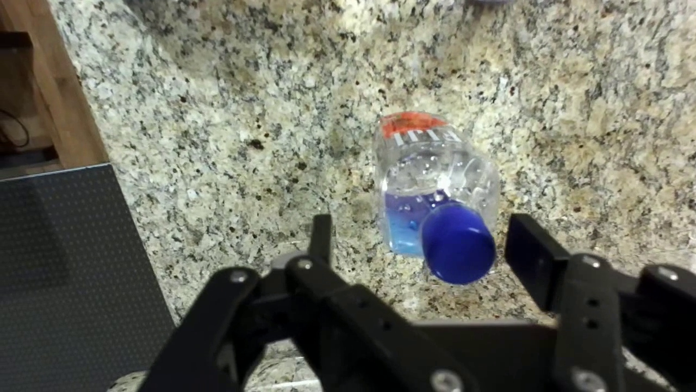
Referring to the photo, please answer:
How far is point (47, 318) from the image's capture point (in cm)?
147.5

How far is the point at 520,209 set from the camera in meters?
0.356

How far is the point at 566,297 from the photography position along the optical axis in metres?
0.098

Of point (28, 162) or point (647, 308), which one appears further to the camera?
point (28, 162)

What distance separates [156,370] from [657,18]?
15.09 inches

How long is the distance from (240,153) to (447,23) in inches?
7.70

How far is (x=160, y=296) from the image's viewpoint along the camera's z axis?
1430 millimetres

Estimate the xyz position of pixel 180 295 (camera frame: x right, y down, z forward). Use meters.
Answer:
(-0.168, 0.098, 0.396)

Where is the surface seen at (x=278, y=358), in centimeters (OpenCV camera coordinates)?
(-5.6, 12.5, 30.8)

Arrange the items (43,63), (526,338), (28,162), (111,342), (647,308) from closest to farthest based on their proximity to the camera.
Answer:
1. (526,338)
2. (647,308)
3. (43,63)
4. (28,162)
5. (111,342)

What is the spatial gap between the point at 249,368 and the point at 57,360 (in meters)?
1.905

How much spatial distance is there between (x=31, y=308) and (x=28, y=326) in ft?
0.284

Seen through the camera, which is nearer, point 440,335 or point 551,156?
point 440,335

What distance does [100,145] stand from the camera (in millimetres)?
1236

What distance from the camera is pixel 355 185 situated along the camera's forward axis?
35.0 cm

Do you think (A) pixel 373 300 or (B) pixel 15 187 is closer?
(A) pixel 373 300

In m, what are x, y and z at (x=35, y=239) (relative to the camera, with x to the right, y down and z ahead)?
(-1.072, 0.145, 1.357)

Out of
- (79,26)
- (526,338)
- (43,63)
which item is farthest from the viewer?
(43,63)

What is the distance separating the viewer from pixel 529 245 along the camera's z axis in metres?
0.151

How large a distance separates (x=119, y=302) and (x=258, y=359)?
1.588 m

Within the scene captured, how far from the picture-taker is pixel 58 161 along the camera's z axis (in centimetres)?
125.7

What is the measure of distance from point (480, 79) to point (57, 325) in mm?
1767

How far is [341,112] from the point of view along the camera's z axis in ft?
1.072
